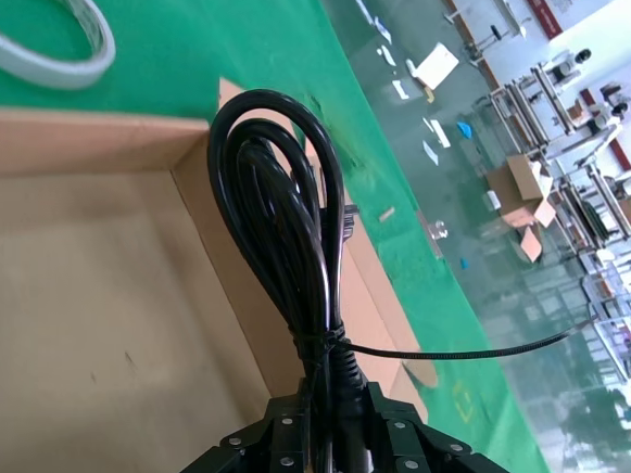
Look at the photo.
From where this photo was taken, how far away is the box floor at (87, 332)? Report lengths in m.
About 0.21 meters.
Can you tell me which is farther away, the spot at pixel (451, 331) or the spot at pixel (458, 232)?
The spot at pixel (458, 232).
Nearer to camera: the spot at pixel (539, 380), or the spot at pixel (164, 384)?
The spot at pixel (164, 384).
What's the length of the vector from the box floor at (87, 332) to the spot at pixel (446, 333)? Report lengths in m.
About 0.43 meters.
